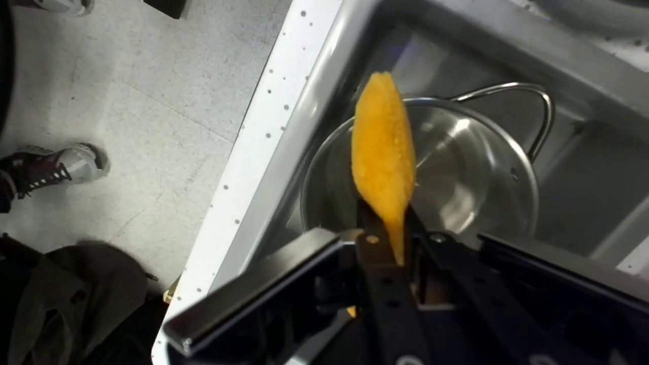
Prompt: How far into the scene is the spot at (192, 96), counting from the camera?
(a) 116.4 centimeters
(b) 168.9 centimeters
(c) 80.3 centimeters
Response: c

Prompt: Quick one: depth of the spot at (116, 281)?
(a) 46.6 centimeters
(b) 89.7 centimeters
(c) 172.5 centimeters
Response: b

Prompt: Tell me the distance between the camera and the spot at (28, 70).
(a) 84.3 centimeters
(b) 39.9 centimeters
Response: a

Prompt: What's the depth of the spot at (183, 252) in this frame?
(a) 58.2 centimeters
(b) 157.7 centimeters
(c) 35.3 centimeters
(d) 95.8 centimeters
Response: d

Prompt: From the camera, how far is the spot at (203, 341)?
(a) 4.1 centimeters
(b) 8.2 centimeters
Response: b

